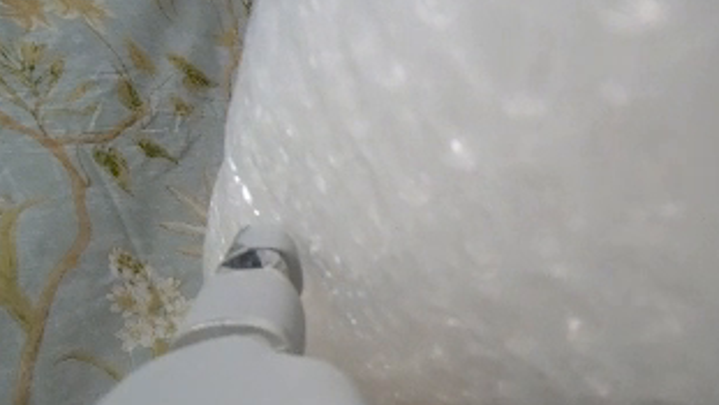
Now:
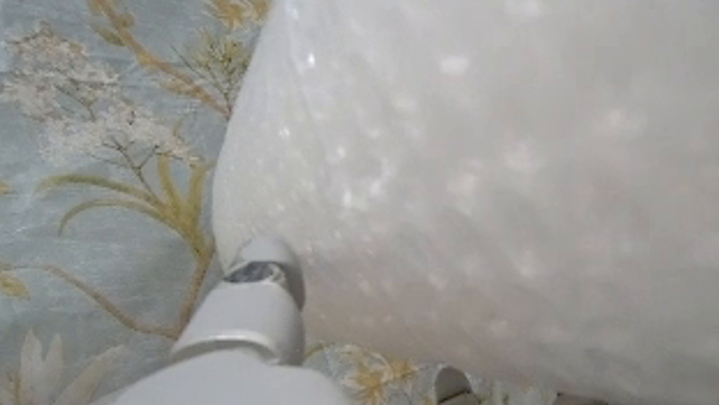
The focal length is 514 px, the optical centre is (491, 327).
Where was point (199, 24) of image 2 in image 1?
out of view
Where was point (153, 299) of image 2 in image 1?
out of view
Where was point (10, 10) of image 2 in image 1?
out of view
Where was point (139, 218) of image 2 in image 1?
out of view
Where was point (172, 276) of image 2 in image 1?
out of view
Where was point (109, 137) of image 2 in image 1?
out of view
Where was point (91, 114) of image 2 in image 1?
out of view
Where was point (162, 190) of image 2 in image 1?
out of view
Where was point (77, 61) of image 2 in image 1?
out of view
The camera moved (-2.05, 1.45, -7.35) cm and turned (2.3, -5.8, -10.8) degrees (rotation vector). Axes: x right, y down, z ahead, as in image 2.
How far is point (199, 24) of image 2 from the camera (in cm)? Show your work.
Match in image 1: out of view, so can't triangulate
Depth ~ 56.4 cm
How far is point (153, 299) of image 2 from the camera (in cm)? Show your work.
Match in image 1: out of view, so can't triangulate
Depth ~ 43.9 cm
